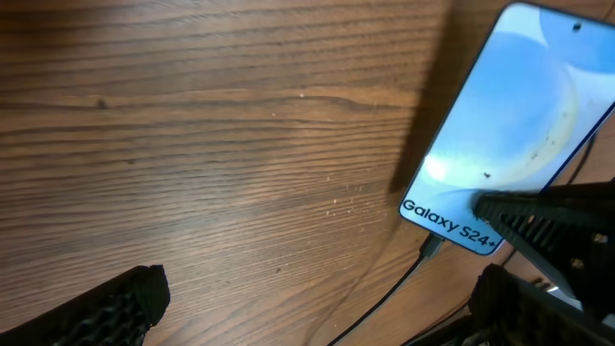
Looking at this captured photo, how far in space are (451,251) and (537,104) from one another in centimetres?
22.3

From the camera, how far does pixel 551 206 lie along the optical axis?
0.618 feet

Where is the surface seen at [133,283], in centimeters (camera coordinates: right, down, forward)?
(-4.7, 2.9, 8.2)

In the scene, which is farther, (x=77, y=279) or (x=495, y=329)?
(x=77, y=279)

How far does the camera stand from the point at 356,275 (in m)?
0.29

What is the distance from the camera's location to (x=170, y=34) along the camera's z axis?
135 mm

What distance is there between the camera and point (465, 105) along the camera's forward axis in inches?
7.60

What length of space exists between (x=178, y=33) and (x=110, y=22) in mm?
26

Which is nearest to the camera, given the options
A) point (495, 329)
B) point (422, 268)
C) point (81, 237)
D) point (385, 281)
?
point (495, 329)

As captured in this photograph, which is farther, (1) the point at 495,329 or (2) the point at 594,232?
(2) the point at 594,232

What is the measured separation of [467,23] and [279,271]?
0.726ft

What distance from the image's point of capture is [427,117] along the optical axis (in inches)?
9.20

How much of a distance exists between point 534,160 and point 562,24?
0.08m

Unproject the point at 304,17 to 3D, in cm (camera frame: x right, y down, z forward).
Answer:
(-0.2, -7.9, 15.8)

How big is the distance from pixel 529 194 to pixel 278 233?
0.557 feet

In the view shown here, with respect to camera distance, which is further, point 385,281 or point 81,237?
point 385,281

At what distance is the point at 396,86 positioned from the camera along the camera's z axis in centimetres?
20.6

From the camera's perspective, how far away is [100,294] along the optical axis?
73 mm

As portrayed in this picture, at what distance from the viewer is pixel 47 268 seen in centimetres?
15.9

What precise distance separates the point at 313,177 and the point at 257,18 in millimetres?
103

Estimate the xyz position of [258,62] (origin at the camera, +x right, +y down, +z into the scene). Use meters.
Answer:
(-0.025, -0.056, 0.158)

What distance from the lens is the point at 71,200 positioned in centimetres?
14.9

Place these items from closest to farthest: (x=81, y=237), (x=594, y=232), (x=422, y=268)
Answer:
1. (x=81, y=237)
2. (x=594, y=232)
3. (x=422, y=268)
